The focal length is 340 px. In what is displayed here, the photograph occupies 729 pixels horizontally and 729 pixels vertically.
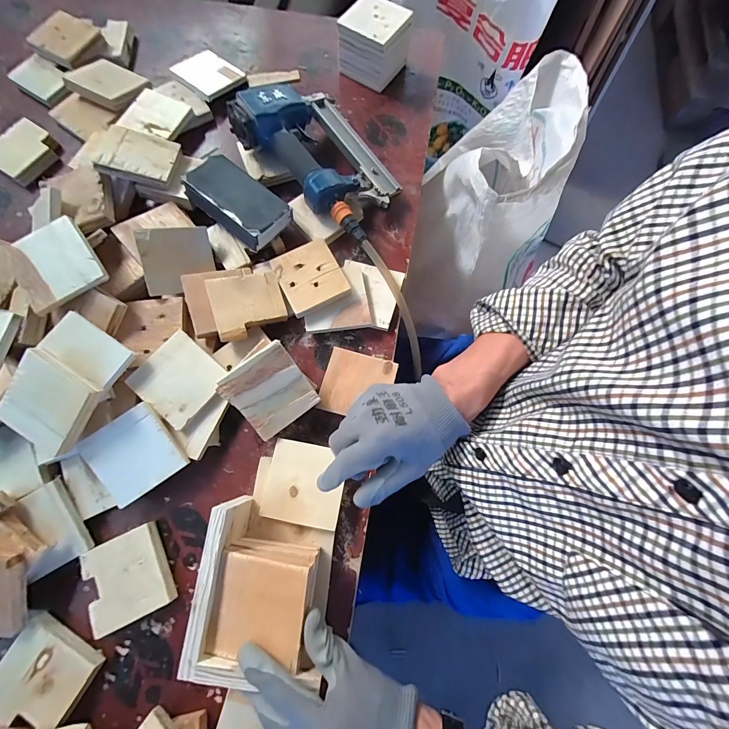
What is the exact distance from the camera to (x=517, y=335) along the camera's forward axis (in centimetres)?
33.3

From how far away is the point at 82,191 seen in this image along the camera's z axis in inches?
17.66

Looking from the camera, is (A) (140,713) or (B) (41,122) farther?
(B) (41,122)

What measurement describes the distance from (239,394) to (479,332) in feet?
0.912

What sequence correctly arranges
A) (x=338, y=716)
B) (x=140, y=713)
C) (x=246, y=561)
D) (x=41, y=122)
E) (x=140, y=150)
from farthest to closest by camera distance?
(x=41, y=122)
(x=140, y=150)
(x=140, y=713)
(x=246, y=561)
(x=338, y=716)

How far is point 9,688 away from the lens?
35.2 cm

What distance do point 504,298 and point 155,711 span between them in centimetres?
55.4

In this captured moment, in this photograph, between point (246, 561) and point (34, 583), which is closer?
point (246, 561)

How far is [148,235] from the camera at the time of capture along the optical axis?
42.2 cm

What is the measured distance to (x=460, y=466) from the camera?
0.335 metres

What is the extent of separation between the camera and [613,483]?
0.700 feet

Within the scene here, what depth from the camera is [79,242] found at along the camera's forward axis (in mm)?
411

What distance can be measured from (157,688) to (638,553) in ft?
1.596

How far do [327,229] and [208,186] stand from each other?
0.166 m

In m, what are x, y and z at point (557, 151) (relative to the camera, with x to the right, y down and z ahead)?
(0.320, -0.354, 0.561)

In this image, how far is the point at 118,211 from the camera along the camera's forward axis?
476 mm

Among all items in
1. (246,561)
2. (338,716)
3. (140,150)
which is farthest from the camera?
(140,150)

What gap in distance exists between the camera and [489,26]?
2.490 feet

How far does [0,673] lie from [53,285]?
0.421 meters

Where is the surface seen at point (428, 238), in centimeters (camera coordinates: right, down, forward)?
(13.7, -27.1, 72.4)

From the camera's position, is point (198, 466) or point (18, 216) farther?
point (18, 216)

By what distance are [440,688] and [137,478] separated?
94.0 centimetres

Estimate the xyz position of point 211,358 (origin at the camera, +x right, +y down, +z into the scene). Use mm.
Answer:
(-194, -7, 426)
